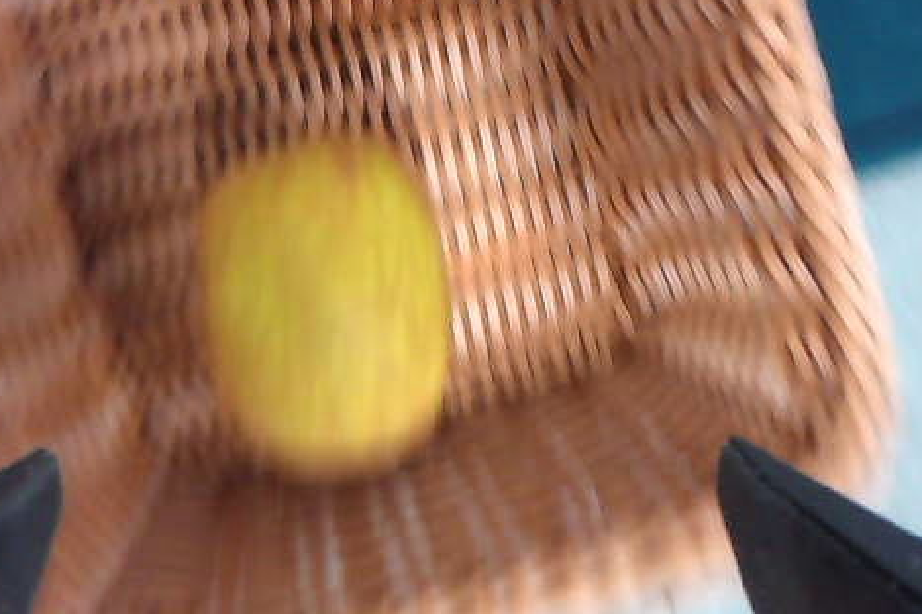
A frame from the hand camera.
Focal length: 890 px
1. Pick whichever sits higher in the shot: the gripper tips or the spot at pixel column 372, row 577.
The gripper tips
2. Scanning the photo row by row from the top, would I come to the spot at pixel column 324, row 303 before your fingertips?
Yes
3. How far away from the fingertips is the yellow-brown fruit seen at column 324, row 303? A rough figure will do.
About 3 in
